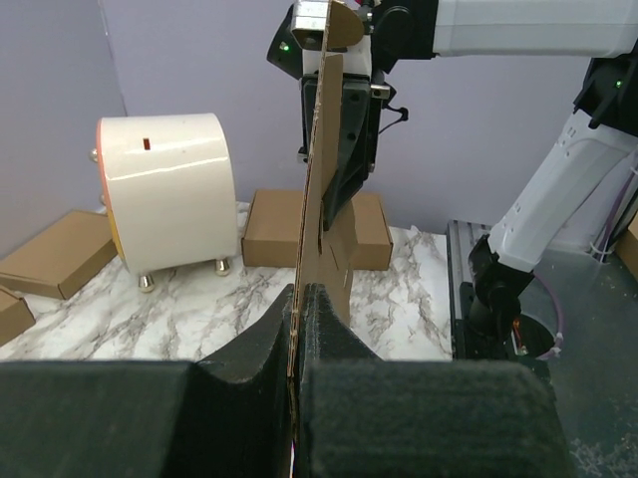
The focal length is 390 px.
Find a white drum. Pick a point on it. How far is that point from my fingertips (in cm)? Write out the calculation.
Where the fingertips would meet: pixel (303, 292), depth ≈ 14.9 cm
White drum: pixel (164, 164), depth ≈ 52.7 cm
Ahead = object depth - fingertip depth = 52.7 - 14.9 = 37.8 cm
Right of the fingertips ≈ -20.6 cm
Down from the fingertips ≈ -12.6 cm
Distance = √(ahead² + right² + down²) = √(37.8² + (-20.6)² + (-12.6)²) = 44.9 cm
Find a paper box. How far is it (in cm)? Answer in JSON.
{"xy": [271, 234], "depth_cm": 68.3}
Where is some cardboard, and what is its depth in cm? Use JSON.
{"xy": [61, 259], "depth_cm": 64.3}
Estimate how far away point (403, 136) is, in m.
0.776
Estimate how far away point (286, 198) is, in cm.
78.7
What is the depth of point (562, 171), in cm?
43.1
